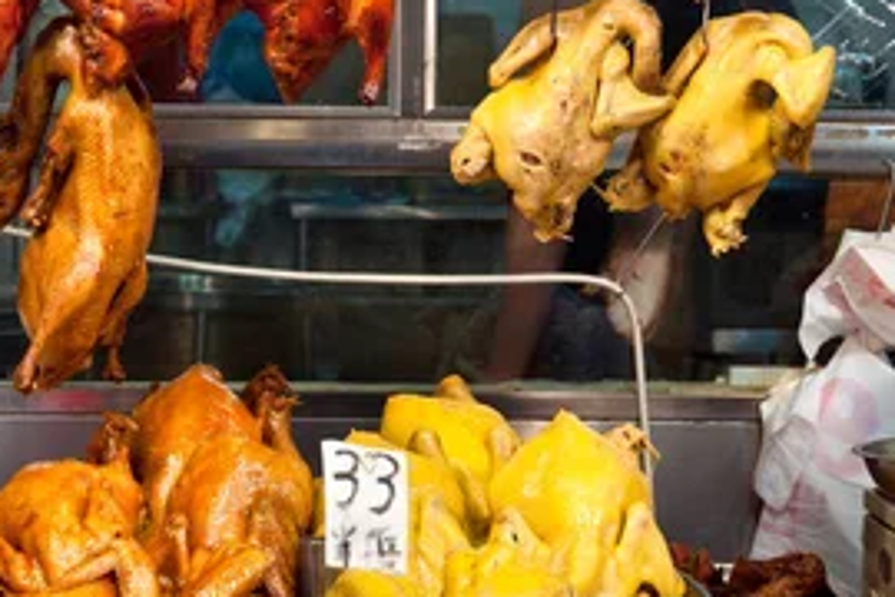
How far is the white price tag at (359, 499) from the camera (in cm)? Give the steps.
Edge pixels: (364, 442), (364, 572)
Physical span ≈ 15.4 cm
Span in pixels = 572 − 442 = 130 px
Focal length ≈ 2680 px
Distance = focal length × physical span ÷ span in pixels = 2680 × 15.4 ÷ 130 = 317.5 cm
